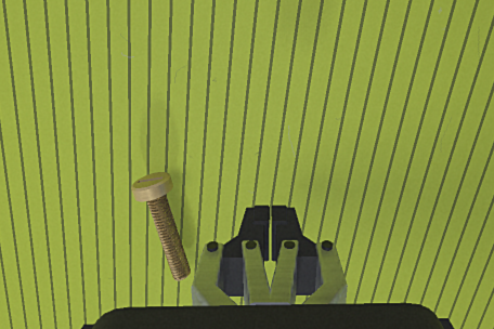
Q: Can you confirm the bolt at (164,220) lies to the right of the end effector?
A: No
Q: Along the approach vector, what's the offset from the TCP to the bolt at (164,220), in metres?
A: Around 0.033m
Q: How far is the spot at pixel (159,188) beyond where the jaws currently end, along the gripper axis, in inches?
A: Around 1.2in
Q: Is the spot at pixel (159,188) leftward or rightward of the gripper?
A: Left
